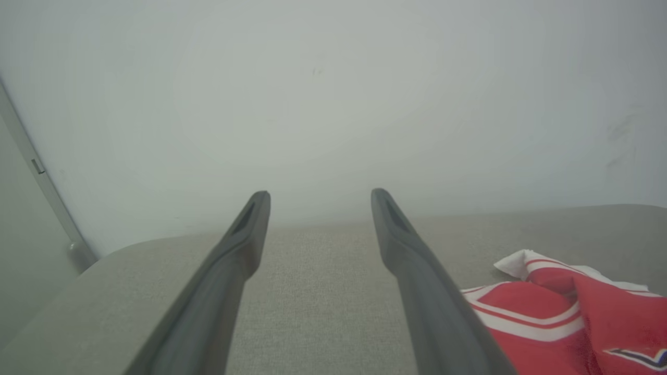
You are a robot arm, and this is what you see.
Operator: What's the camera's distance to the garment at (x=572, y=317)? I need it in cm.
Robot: 20.1 cm
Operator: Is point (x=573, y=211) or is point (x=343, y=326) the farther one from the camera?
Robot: point (x=573, y=211)
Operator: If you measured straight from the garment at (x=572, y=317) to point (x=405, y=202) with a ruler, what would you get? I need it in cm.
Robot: 44.3 cm
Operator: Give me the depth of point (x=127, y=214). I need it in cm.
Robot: 62.7 cm
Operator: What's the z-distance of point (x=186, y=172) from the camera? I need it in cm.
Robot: 58.8 cm
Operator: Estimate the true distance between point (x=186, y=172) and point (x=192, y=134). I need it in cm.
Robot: 9.7 cm
